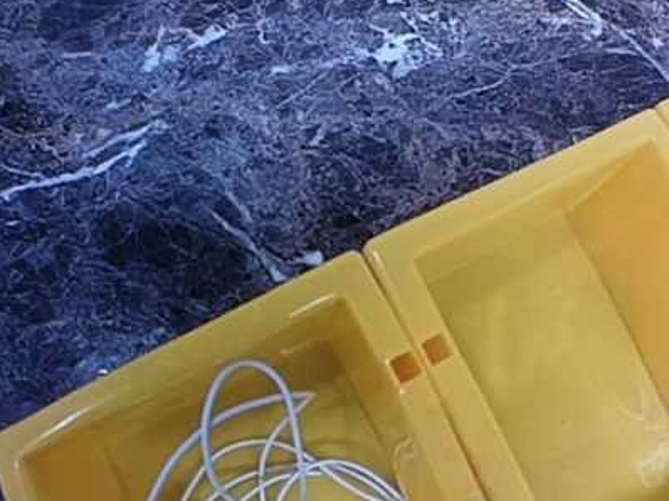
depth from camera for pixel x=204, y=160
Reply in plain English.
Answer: About 248 millimeters.
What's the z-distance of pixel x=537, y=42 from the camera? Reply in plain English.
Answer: About 278 millimeters from the camera.
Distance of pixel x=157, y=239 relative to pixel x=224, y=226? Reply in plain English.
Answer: I'd say 29 millimeters.
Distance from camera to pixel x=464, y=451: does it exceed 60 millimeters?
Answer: Yes
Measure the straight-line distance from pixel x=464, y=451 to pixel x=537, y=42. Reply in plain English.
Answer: Around 223 millimeters.
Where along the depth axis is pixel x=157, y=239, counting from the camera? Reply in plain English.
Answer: Maybe 236 millimeters.
